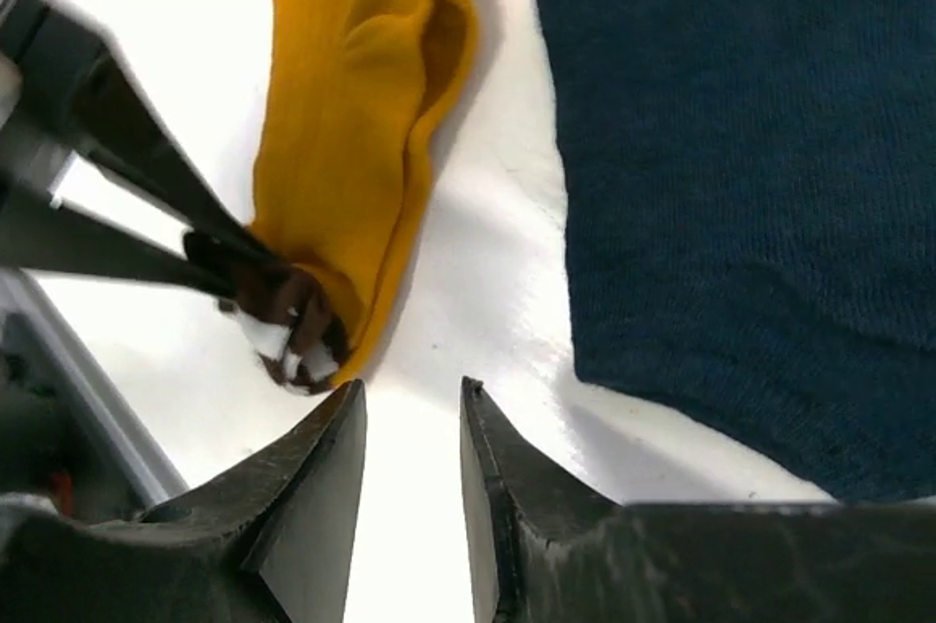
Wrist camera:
how far r the fingers from the plain mustard-orange sock at [375, 21]
A rough figure will do.

Approx. 0.13 m

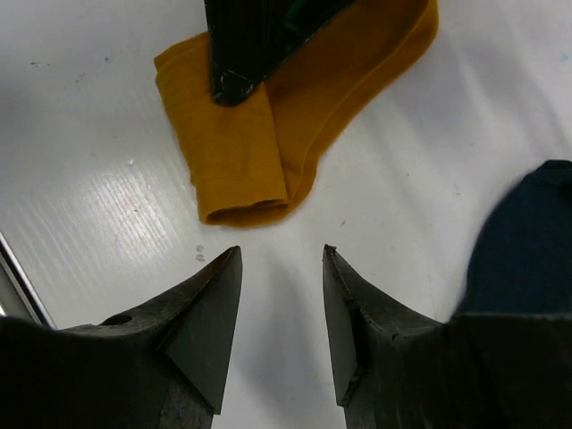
how far r the fingers from the plain mustard-orange sock at [251, 152]
A rough figure will do.

Approx. 0.06 m

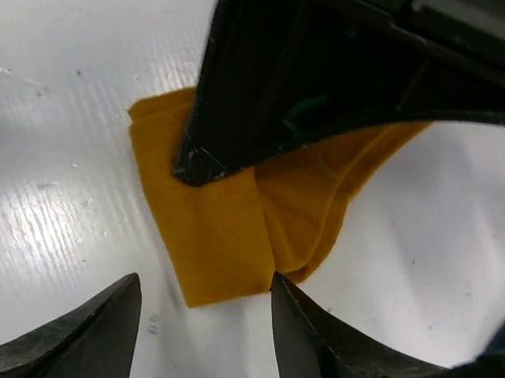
how far r the fingers from the plain mustard-orange sock at [246, 226]
A rough figure will do.

Approx. 0.03 m

